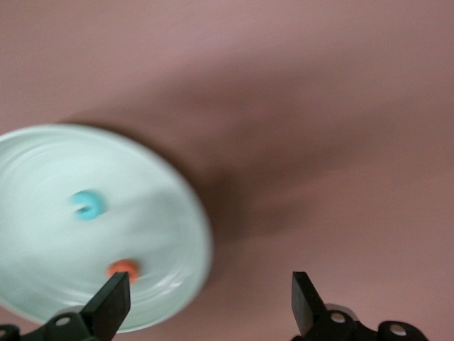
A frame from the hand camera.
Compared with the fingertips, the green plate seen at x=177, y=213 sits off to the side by 3 cm left.
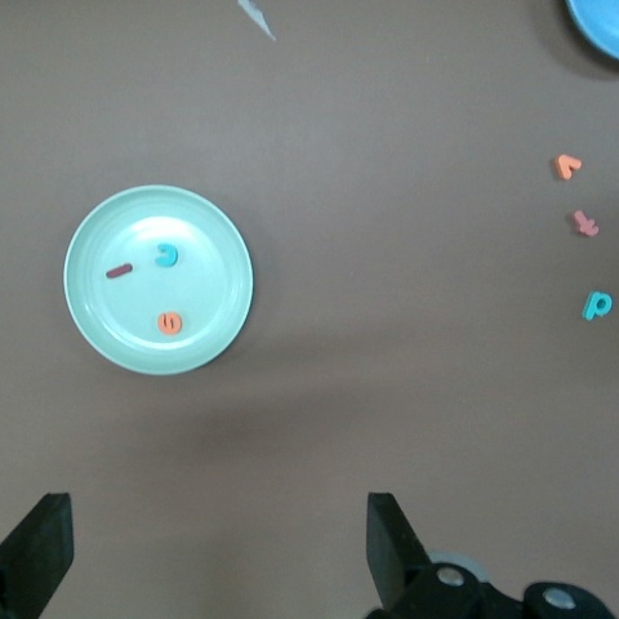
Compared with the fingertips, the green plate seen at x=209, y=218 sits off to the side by 4 cm left.
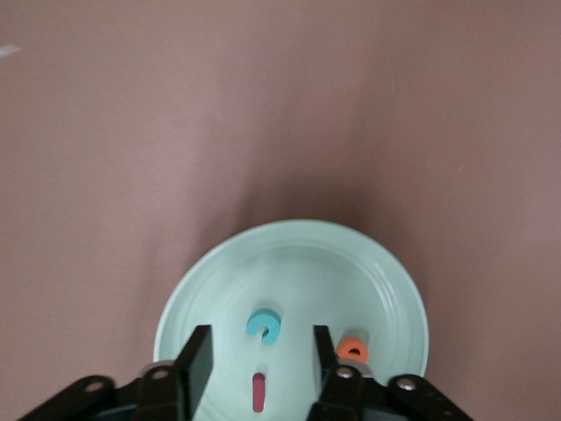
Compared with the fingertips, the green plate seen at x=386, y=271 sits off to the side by 9 cm right.
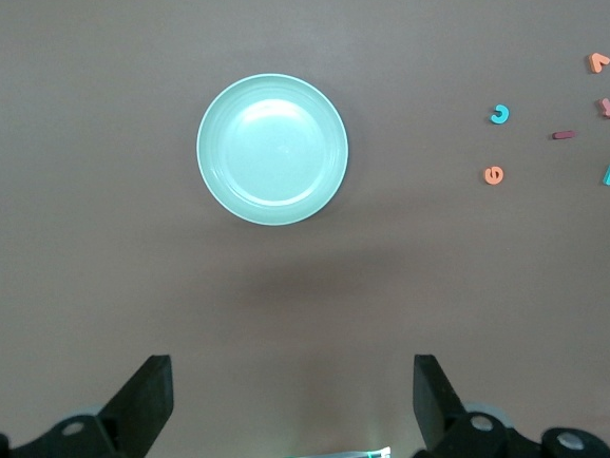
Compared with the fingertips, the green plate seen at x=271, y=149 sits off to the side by 6 cm left.
